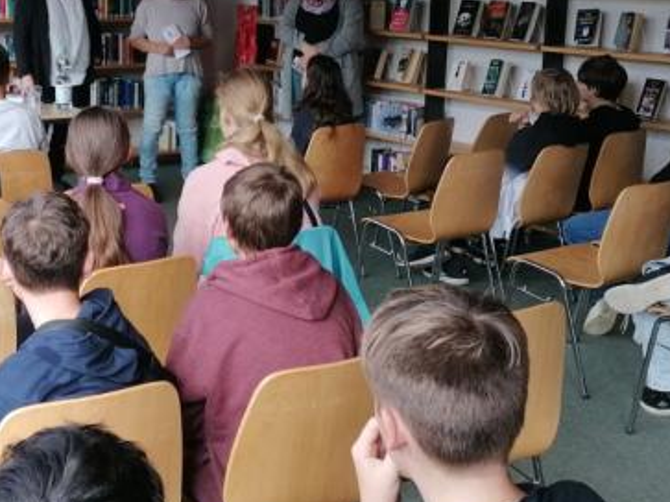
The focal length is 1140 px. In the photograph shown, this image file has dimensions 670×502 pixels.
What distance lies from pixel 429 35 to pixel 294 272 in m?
5.78

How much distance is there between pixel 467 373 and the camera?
1.54m

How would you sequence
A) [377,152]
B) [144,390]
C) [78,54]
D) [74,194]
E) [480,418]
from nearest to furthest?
[480,418] → [144,390] → [74,194] → [78,54] → [377,152]

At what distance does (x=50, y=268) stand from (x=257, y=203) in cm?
51

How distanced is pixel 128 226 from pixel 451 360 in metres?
2.28

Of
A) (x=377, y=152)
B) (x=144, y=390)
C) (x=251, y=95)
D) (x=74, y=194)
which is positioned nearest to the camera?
(x=144, y=390)

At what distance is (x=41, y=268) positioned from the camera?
7.65ft

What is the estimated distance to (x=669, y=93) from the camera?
697cm

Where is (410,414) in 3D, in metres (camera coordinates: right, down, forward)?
(0.10, 0.22, 1.56)

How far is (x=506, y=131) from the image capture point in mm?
6834

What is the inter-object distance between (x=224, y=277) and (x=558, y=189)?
324 cm

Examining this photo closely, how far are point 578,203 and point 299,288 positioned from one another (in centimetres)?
362

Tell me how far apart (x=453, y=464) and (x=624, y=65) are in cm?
609

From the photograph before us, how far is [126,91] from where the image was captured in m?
9.32

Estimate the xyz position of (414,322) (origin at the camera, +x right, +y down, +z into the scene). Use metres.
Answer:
(0.11, 0.10, 1.61)

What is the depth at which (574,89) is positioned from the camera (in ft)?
19.4

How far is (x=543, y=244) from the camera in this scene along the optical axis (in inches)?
285

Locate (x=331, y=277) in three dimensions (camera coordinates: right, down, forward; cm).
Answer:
(-1, 6, 269)

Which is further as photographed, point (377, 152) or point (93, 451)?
point (377, 152)

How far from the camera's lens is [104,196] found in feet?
11.0

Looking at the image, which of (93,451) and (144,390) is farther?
(144,390)

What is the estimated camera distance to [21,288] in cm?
238

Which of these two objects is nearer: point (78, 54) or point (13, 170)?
point (13, 170)
